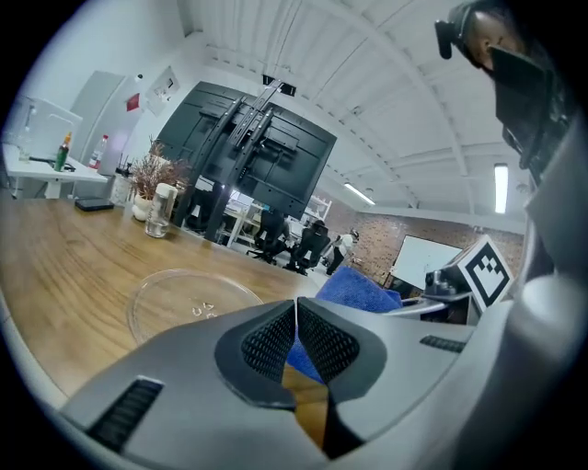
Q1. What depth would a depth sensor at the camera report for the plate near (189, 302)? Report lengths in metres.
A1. 0.20

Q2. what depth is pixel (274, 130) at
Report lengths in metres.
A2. 0.69

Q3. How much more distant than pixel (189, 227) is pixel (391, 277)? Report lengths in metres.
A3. 0.91

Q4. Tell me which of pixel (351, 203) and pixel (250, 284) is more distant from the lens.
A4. pixel (351, 203)

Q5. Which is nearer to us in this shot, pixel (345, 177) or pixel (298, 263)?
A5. pixel (298, 263)

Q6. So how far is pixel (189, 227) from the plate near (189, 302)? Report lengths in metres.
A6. 2.02

